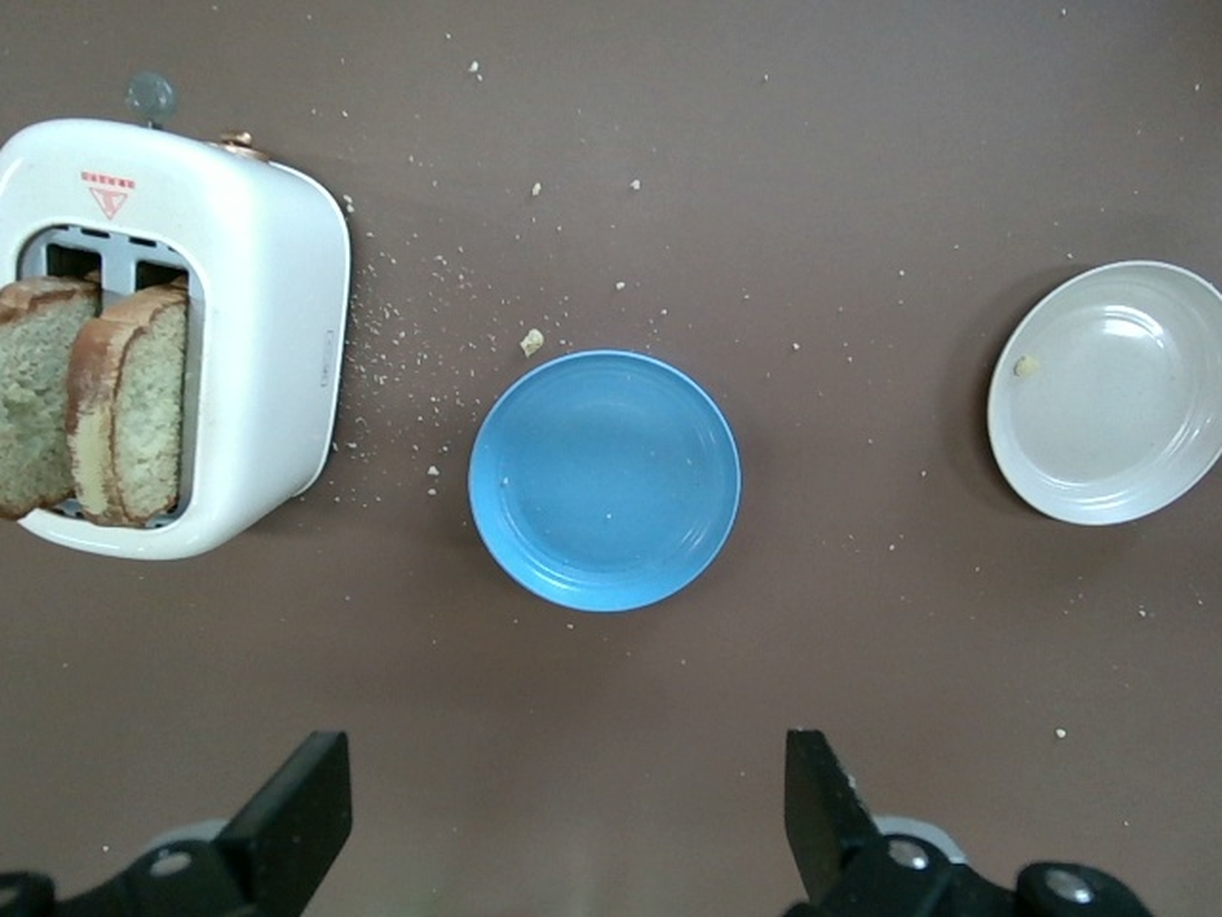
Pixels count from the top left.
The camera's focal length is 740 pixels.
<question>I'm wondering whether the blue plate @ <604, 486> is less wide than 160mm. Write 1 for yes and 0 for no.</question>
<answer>0</answer>
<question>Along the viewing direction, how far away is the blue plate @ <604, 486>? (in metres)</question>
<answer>0.565m</answer>
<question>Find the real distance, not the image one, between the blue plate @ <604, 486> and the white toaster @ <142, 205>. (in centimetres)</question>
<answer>33.6cm</answer>
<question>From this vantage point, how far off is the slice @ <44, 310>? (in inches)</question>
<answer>13.3in</answer>
